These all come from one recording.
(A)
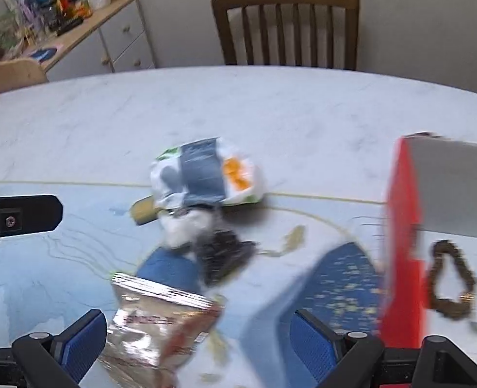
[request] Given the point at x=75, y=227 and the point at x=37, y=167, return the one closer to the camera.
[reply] the point at x=75, y=227
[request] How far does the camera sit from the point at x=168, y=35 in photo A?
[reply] 124.0 centimetres
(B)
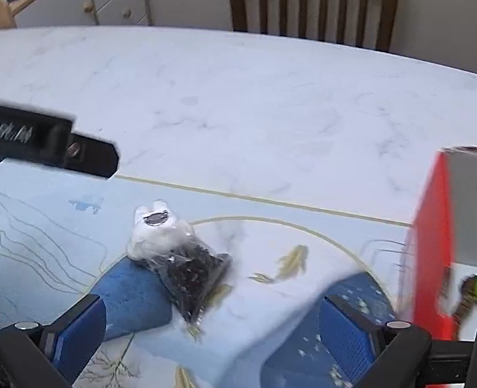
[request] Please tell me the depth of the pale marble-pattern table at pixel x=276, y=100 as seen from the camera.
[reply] 48.0 centimetres
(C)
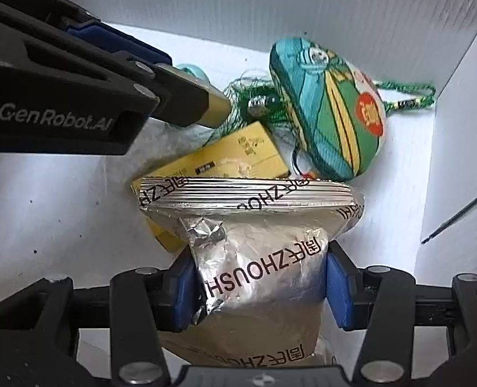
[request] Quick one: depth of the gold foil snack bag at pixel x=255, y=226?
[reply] 13.2 centimetres
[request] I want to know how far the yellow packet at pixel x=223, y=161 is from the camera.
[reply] 19.3 centimetres
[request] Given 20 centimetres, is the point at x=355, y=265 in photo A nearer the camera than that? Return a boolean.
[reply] false
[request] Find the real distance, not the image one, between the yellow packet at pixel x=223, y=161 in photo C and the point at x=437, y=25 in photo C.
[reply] 13.5 centimetres
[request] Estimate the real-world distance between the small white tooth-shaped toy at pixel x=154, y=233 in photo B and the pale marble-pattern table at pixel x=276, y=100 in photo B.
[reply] 23.0 centimetres
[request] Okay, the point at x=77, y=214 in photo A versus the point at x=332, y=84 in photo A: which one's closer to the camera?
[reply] the point at x=77, y=214 in photo A
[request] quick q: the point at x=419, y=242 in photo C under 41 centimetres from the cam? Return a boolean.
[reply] true
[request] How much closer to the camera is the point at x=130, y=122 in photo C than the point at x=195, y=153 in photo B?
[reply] 32.2 centimetres
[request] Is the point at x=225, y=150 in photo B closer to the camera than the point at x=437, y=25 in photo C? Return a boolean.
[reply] false
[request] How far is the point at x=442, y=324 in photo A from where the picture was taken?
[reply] 26.1 centimetres
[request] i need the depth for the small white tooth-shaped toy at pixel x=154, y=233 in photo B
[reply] 32.6 centimetres
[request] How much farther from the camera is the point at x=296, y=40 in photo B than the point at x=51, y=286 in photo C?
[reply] 48.9 centimetres
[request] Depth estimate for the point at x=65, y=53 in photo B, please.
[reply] 59.2 centimetres
